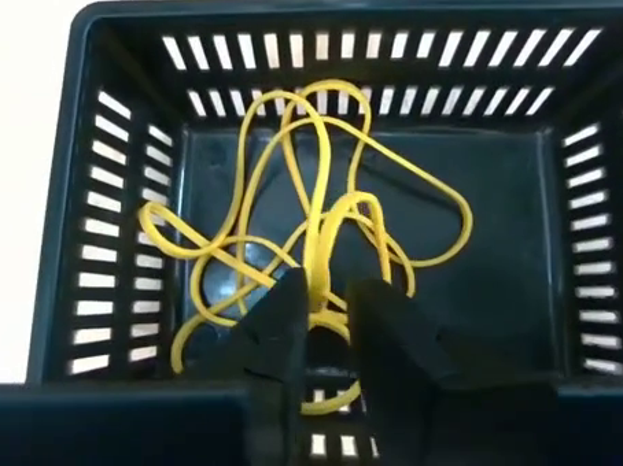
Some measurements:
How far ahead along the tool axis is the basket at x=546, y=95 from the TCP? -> 1.8 in
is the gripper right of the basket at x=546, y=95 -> no
